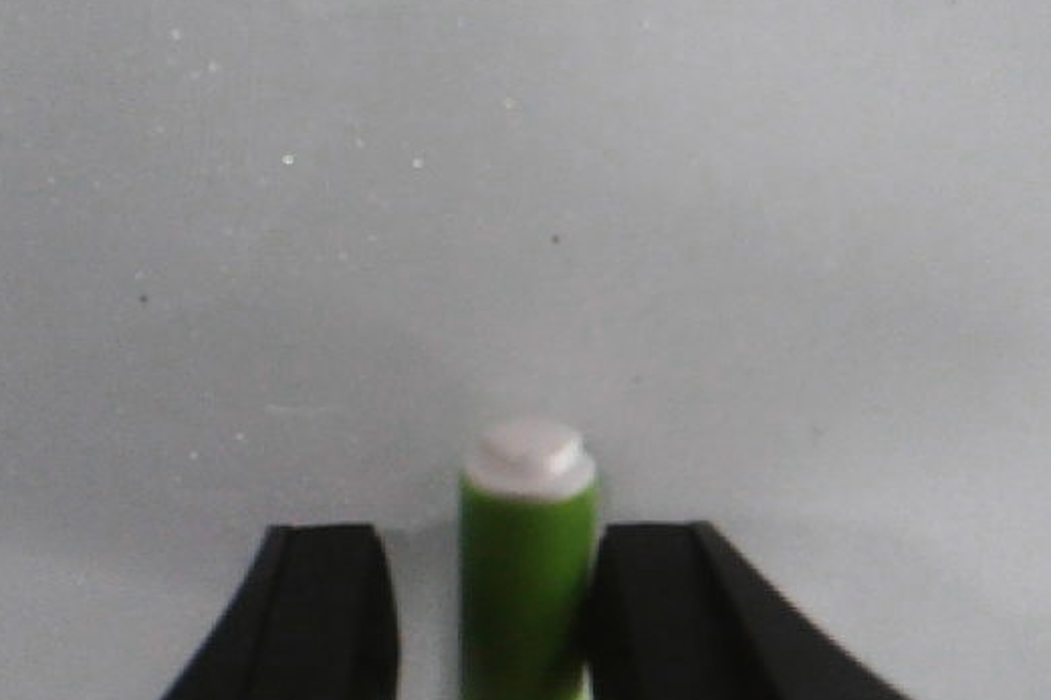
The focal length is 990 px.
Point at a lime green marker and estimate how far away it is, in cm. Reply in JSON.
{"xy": [527, 654], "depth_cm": 11.6}
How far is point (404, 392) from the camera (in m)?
0.122
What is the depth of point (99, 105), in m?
0.112
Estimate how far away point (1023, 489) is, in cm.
12.6
